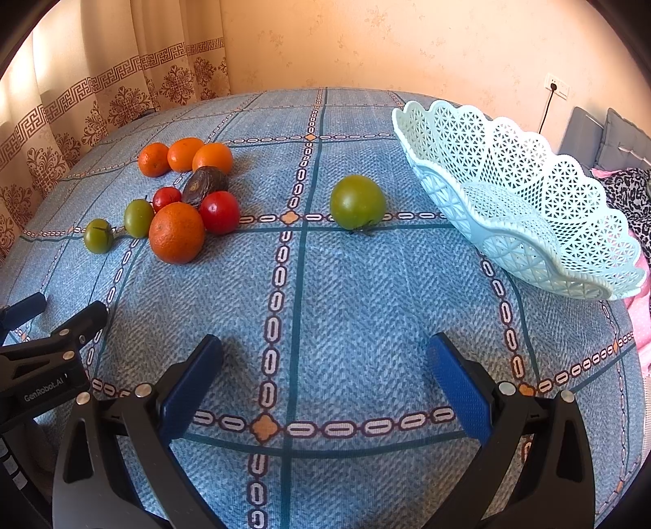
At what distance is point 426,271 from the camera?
13.3 cm

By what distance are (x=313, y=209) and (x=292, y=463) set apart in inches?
5.92

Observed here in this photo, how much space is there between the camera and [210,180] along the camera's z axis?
0.515 feet

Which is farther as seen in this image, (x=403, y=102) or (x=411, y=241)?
(x=403, y=102)

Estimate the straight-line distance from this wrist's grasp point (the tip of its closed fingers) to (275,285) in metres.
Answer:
0.038

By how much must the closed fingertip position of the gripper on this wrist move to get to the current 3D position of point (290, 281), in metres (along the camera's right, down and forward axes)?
(-0.018, -0.029, 0.004)

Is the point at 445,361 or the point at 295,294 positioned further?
the point at 295,294

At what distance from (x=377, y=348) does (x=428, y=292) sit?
0.042 m

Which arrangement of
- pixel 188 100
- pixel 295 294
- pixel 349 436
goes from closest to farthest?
pixel 349 436, pixel 295 294, pixel 188 100

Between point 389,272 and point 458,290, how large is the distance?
0.134ft

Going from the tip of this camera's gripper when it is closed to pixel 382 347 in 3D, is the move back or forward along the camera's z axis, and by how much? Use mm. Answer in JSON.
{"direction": "back", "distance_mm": 21}

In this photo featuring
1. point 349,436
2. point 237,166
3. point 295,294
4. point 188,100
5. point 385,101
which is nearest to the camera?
point 349,436

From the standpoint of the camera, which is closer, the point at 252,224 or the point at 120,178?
the point at 252,224

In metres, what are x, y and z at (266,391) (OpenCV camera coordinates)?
(-0.025, 0.055, 0.098)

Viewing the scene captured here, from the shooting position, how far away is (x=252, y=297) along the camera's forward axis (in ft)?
0.420

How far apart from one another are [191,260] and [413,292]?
0.134m

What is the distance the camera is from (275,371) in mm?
104

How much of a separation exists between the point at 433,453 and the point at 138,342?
0.158 metres

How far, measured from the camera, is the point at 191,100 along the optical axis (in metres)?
0.575

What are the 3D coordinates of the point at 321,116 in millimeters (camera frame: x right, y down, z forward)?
(-2, -190, 275)

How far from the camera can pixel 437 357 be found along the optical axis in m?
0.093

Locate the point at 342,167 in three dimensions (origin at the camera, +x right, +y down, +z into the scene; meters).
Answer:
(0.017, -0.082, 0.196)

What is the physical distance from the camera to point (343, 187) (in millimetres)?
141

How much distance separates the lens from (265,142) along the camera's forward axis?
0.237 meters

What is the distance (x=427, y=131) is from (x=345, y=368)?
190 mm

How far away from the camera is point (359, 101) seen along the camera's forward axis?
327 mm

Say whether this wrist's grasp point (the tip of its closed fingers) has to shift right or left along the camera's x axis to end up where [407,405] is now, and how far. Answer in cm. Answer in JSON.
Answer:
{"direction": "right", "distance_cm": 3.5}
